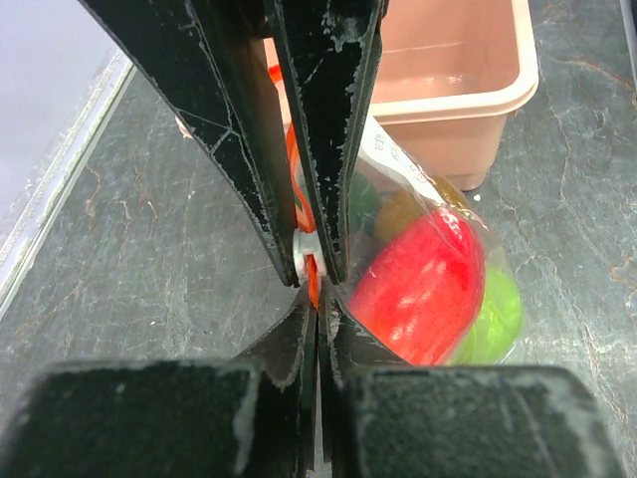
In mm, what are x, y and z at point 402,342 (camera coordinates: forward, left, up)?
(192, -39, -51)

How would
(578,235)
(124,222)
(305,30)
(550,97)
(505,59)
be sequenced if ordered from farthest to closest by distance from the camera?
(124,222)
(550,97)
(578,235)
(505,59)
(305,30)

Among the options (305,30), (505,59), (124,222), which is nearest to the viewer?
(305,30)

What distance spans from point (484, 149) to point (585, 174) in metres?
0.129

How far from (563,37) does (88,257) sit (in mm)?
640

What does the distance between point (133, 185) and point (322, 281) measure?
1.590ft

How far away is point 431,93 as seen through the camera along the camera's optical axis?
0.466 meters

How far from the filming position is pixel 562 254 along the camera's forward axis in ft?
1.125

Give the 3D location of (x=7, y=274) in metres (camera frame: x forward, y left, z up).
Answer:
(0.508, 0.420, -0.048)

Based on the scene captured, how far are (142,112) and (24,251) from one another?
0.260 metres

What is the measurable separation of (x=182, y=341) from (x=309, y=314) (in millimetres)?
337

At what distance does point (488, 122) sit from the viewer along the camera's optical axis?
0.286 m

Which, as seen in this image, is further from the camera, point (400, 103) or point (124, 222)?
point (124, 222)

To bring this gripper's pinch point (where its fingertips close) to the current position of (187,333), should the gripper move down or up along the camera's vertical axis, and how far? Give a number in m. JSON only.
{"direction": "down", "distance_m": 0.079}

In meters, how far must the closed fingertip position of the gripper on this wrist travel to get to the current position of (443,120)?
0.194

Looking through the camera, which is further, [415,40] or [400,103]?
[415,40]

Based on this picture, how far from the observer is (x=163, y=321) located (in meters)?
0.418

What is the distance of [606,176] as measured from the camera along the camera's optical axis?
364mm

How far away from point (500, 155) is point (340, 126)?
376 mm

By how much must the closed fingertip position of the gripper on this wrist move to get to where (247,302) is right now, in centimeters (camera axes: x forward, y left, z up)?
(25.3, 7.8, -4.7)

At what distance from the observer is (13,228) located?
0.532m

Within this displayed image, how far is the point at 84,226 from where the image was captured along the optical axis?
0.517m

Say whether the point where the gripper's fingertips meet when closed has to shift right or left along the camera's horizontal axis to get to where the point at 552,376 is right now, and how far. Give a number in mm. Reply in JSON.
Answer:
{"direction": "right", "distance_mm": 22}

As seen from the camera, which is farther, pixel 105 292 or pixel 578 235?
pixel 105 292

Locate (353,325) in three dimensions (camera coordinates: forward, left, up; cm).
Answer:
(10.0, -0.7, -2.2)

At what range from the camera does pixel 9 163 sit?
524 mm

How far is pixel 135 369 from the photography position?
3.3 centimetres
